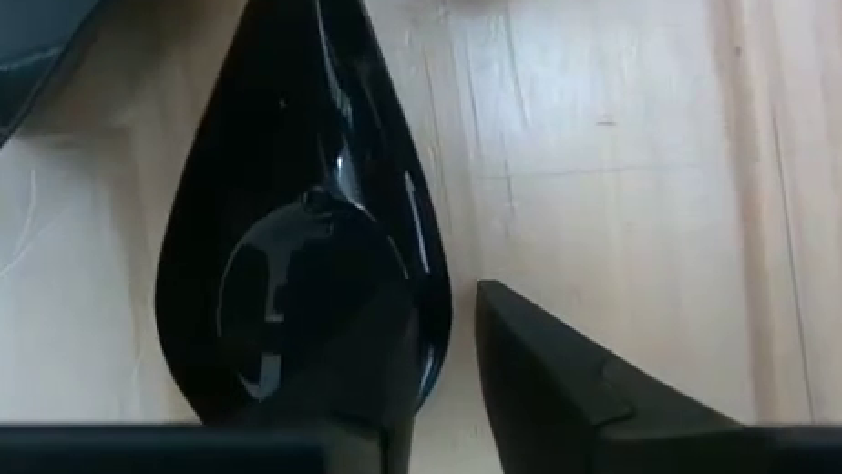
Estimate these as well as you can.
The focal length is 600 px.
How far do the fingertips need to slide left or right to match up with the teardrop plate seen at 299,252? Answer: Something like 2.6 cm to the left.
